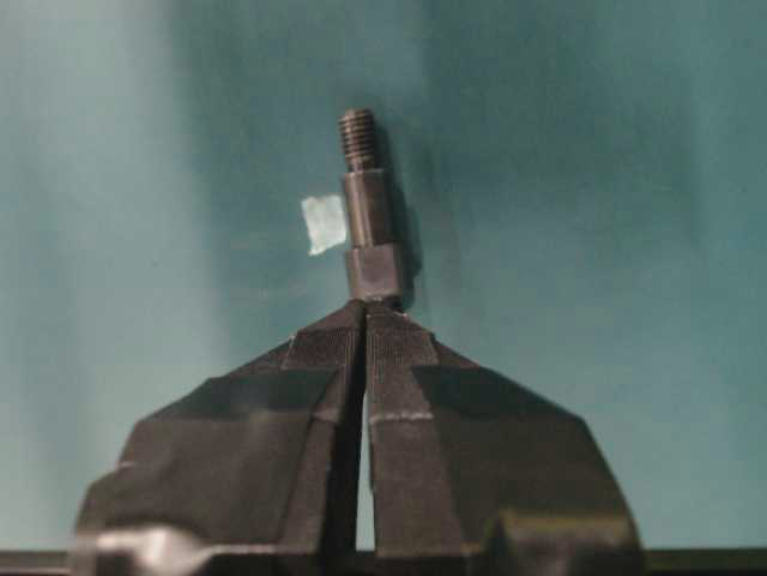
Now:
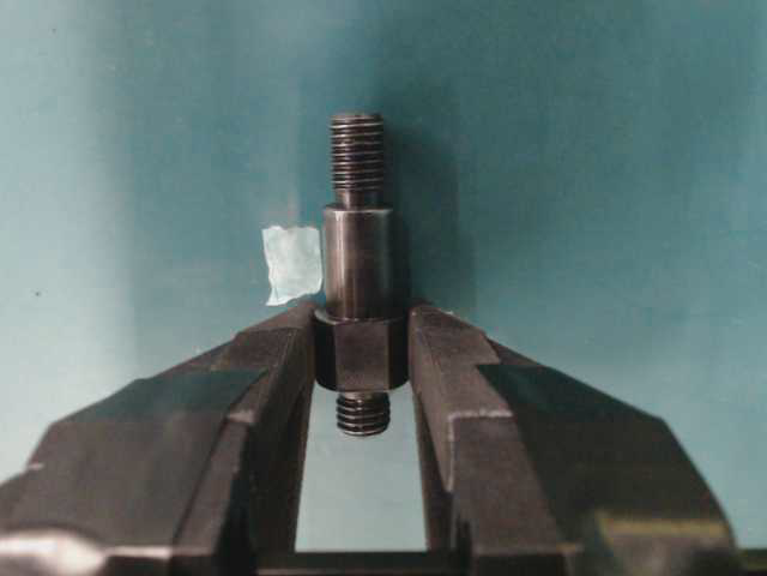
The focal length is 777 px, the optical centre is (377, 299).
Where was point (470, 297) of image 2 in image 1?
[452, 233]
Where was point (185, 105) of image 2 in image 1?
[242, 121]
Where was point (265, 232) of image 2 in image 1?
[303, 202]
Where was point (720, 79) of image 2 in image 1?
[603, 57]
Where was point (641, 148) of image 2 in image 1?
[556, 111]
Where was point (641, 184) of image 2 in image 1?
[561, 136]
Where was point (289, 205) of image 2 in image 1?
[318, 181]
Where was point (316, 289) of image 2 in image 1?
[343, 240]
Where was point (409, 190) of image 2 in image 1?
[398, 160]
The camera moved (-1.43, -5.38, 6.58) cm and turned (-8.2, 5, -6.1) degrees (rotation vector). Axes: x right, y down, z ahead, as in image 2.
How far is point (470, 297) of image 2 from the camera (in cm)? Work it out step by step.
Same point in image 1: (452, 233)
Lens distortion: small
Without the rotation = (452, 233) rotated by (8.2, -5, 6.1) degrees = (398, 125)
Parallax in y = 125 - 297 = -172 px
Pixels from centre = 125 - 299 = -174 px
Depth = (focal length * move down - pixels from centre * move ahead) / parallax = (777 * (-5.38) - (-174) * 6.58) / (-172) = (-4180.26 - (-1144.92)) / (-172) = -3035.34 / (-172) = 17.6 cm
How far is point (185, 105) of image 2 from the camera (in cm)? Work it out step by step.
Same point in image 1: (242, 121)
Lens distortion: small
Without the rotation = (242, 121) rotated by (8.2, -5, 6.1) degrees = (190, -24)
Parallax in y = -24 - 105 = -129 px
Pixels from centre = -24 - 299 = -323 px
Depth = (focal length * move down - pixels from centre * move ahead) / parallax = (777 * (-5.38) - (-323) * 6.58) / (-129) = (-4180.26 - (-2125.34)) / (-129) = -2054.92 / (-129) = 15.9 cm
